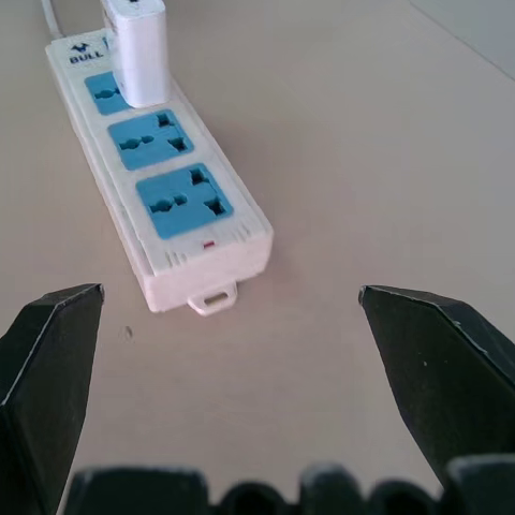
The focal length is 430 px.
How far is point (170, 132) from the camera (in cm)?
20.9
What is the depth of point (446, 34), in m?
0.34
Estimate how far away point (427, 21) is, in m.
0.35
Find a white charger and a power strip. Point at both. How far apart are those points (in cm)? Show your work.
White charger: pixel (135, 21), depth: about 18.4 cm
Power strip: pixel (195, 233), depth: about 17.5 cm
Gap across the image: about 9.7 cm
Depth gap = 18.4 - 17.5 = 0.9 cm
Straight-line distance = sqrt(gap across the image^2 + depth gap^2) = sqrt(9.7^2 + 0.9^2) = 9.7 cm
